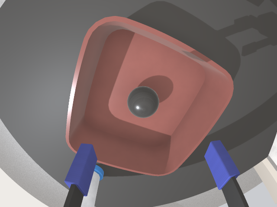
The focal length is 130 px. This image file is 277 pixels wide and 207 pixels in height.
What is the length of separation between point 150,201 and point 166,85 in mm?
563

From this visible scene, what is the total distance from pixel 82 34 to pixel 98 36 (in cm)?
7.8

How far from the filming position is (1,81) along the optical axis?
23.3cm

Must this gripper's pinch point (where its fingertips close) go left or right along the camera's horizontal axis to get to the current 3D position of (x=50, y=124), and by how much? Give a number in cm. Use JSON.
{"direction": "left", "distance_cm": 24.9}

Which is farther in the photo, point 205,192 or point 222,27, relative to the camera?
point 205,192

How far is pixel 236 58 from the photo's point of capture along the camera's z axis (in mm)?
222

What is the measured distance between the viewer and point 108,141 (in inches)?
10.83

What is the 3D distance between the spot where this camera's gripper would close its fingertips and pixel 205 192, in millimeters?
2687

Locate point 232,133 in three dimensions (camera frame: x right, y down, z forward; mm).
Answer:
(282, 90, 316)

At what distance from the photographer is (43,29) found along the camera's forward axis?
0.19m

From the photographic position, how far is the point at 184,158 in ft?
0.73

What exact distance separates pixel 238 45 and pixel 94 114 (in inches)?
14.05

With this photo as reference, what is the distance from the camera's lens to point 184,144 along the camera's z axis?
0.784 feet

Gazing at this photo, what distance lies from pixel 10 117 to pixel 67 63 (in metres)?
0.32

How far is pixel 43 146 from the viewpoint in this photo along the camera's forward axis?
335 millimetres

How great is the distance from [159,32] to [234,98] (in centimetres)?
26.4

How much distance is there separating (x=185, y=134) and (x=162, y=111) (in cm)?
6.8

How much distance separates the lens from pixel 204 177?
41.6 centimetres

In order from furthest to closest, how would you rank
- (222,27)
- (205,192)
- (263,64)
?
(205,192)
(263,64)
(222,27)

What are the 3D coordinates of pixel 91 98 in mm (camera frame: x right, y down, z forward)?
(-98, -10, 260)

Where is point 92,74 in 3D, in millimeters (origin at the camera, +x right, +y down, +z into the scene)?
(-83, -53, 225)

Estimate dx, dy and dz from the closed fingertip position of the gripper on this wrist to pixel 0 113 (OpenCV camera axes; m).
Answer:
(-0.503, -0.002, 0.190)

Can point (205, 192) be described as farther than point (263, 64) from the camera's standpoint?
Yes

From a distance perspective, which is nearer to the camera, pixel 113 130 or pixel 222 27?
pixel 222 27

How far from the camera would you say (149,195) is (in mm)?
462

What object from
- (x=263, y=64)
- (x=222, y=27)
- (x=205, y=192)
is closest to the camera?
(x=222, y=27)

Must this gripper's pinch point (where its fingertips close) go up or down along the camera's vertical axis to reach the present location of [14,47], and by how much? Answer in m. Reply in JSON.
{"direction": "up", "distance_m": 0.176}
